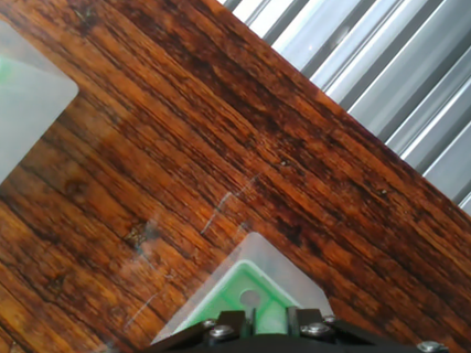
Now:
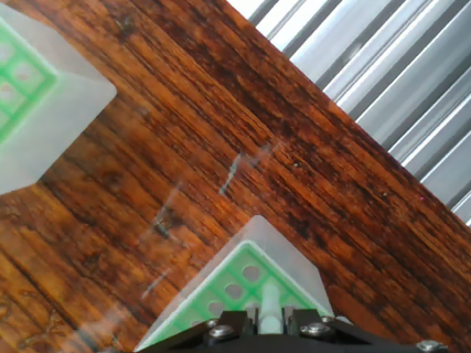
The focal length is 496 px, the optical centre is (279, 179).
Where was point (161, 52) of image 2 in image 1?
[127, 44]
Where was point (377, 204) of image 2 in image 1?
[376, 203]
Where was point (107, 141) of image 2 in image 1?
[69, 146]
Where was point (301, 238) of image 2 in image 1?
[293, 246]
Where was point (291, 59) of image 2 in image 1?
[273, 45]
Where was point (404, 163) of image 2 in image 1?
[402, 157]
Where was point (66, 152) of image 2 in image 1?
[24, 161]
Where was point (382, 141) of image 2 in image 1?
[377, 134]
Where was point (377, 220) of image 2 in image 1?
[377, 220]
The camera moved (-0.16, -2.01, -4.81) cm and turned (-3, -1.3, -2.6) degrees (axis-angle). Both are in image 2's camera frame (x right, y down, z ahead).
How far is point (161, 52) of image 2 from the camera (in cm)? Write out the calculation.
Same point in image 1: (127, 44)
Lens distortion: small
With the camera's turn undone = (127, 44) rotated by (3, 1.3, 2.6) degrees = (144, 10)
Disparity in y = 10 − 52 = -42 px
Pixels from centre = 10 − 179 = -169 px
Depth = (focal length × move down − pixels from centre × move ahead) / disparity = (496 × (-2.01) − (-169) × (-4.81)) / (-42) = (-996.96 − 812.89) / (-42) = -1809.85 / (-42) = 43.1 cm
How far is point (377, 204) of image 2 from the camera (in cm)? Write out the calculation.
Same point in image 1: (376, 203)
Lens distortion: small
With the camera's turn undone = (376, 203) rotated by (3, 1.3, 2.6) degrees = (387, 182)
Disparity in y = 182 − 204 = -22 px
Pixels from centre = 182 − 179 = 3 px
Depth = (focal length × move down − pixels from centre × move ahead) / disparity = (496 × (-2.01) − 3 × (-4.81)) / (-22) = (-996.96 − (-14.43)) / (-22) = -982.53 / (-22) = 44.7 cm
